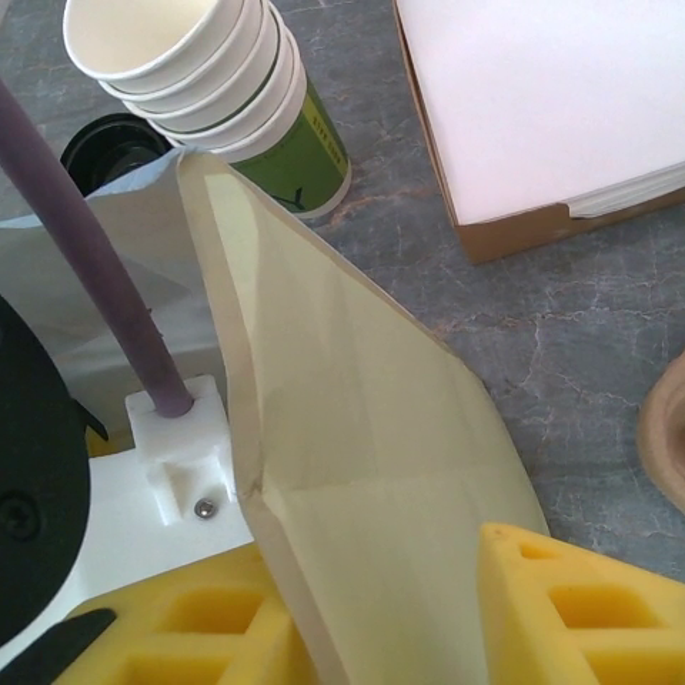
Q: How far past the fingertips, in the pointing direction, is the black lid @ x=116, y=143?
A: roughly 34.2 centimetres
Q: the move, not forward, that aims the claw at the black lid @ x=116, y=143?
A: 20.2 centimetres to the left and 2.5 centimetres up
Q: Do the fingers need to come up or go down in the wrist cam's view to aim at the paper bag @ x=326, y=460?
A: up
